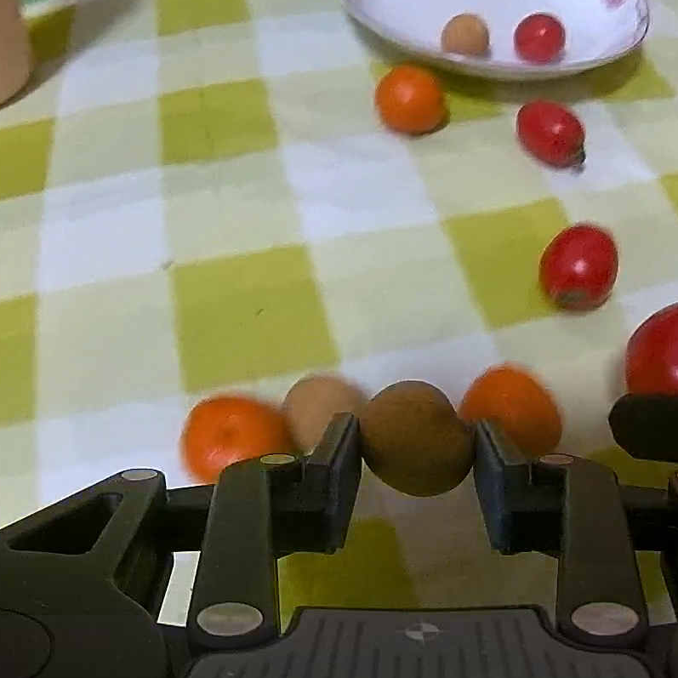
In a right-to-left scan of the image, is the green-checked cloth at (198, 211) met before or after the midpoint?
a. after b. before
a.
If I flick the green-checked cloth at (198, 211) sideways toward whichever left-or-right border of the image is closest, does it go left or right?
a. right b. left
b.
